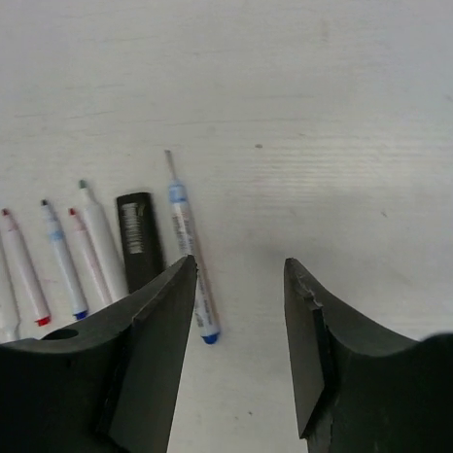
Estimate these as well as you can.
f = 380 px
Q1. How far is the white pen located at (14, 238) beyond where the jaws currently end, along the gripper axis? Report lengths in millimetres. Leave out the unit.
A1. 80

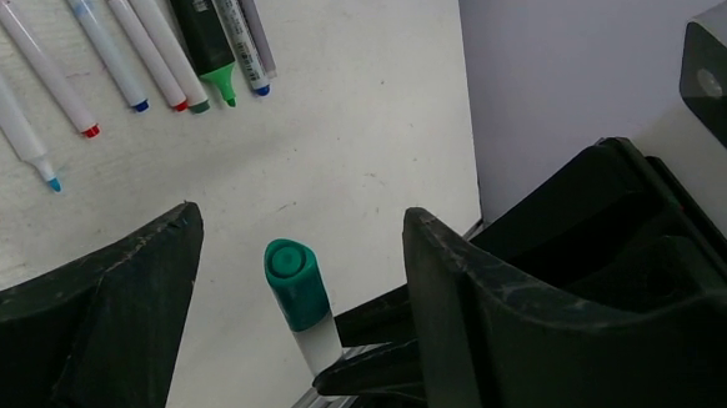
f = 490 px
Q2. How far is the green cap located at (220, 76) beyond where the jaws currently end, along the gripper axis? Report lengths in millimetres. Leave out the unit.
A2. 152

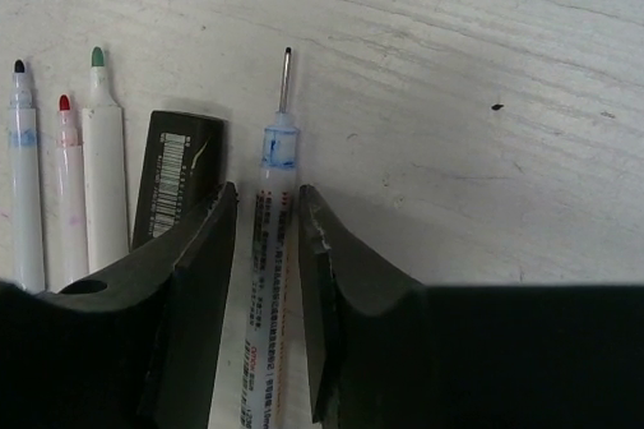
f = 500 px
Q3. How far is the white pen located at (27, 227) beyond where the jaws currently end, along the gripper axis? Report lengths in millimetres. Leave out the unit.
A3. 6

